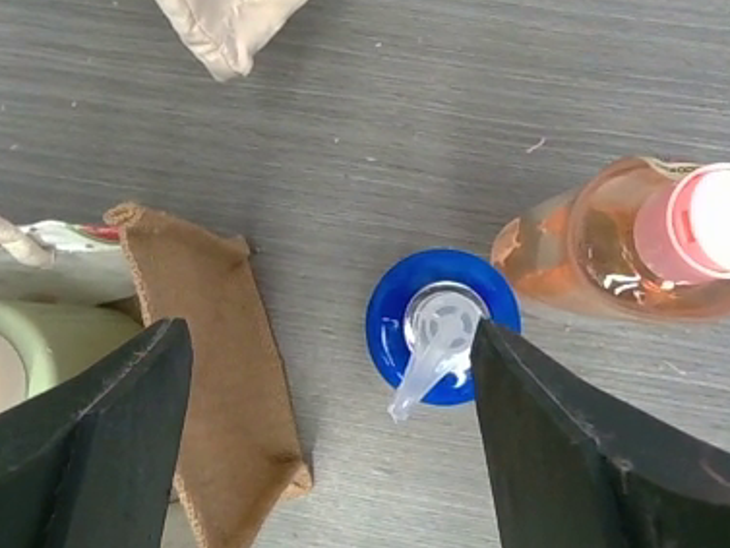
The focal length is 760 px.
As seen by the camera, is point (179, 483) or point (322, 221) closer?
point (179, 483)

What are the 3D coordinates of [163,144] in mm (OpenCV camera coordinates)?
(-113, -73, 419)

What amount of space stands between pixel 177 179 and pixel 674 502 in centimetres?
38.5

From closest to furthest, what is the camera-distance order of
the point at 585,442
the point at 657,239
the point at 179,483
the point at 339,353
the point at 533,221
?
the point at 585,442
the point at 657,239
the point at 179,483
the point at 533,221
the point at 339,353

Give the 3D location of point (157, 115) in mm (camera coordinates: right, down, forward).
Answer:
(-116, -89, 421)

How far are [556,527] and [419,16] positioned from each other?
0.364 m

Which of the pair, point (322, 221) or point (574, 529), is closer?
point (574, 529)

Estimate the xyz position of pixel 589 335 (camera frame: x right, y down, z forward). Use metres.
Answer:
(0.116, 0.032, 0.397)

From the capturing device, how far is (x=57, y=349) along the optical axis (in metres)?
0.297

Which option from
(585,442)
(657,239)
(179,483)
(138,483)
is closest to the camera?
(585,442)

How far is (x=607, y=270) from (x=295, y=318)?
0.679 feet

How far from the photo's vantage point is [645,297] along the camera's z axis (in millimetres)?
232

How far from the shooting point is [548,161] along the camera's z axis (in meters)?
0.405

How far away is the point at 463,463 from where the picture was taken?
1.303 ft

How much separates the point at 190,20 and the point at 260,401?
0.179 m

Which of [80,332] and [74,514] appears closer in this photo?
[74,514]

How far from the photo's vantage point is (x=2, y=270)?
308mm

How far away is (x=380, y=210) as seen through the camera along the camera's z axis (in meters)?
0.409

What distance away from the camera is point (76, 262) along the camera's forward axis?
12.15 inches

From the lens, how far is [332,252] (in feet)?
1.342

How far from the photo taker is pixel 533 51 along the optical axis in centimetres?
40.9

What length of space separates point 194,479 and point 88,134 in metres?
0.239

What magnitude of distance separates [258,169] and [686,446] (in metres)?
0.350
